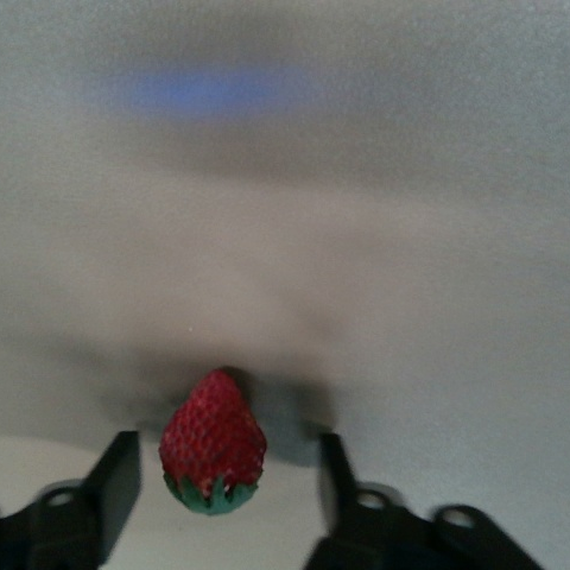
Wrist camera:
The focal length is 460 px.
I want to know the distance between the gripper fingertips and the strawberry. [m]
about 0.041 m

